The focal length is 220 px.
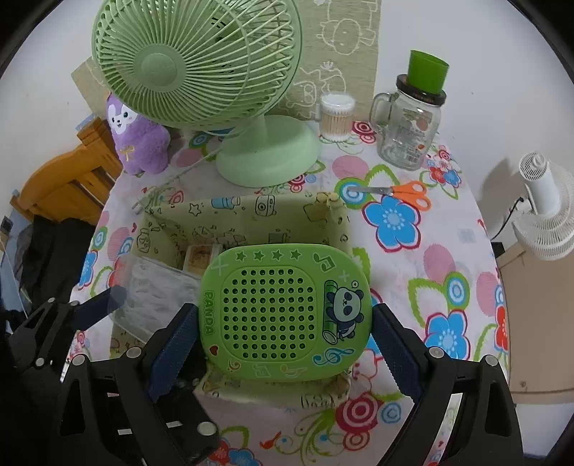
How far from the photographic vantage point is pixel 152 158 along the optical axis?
1.092 feet

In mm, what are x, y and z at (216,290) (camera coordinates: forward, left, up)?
(111, 36, -24)

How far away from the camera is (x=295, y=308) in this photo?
107mm

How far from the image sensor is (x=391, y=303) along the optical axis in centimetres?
22.3

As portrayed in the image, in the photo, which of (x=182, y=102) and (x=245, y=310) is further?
(x=182, y=102)

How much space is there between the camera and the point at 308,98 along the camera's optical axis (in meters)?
0.343

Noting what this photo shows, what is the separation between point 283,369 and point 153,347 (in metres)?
0.062

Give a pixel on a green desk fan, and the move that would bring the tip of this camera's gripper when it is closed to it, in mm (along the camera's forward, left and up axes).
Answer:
(201,72), offset (-8, 65, 169)

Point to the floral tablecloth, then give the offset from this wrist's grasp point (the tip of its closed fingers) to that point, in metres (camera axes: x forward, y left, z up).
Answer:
[441, 258], offset (0.106, -0.203, 0.019)

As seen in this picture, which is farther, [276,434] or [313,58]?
[313,58]

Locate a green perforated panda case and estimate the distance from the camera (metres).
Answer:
(283,312), 0.107 metres

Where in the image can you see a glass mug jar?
(413,122)

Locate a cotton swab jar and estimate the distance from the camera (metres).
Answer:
(337, 117), 0.297 metres

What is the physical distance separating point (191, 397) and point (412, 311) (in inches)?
9.16

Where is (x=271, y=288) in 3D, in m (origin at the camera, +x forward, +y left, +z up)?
(0.111, 0.007, -0.022)

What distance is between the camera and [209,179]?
1.095 ft

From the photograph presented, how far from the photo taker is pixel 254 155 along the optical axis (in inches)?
12.37

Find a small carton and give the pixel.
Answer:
[199, 256]

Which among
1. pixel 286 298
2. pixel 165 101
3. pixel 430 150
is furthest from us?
pixel 430 150

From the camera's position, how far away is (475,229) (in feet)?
0.804

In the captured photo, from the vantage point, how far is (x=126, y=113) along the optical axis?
0.840 feet

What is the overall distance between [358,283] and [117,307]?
0.557 feet

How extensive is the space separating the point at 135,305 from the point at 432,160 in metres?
0.458
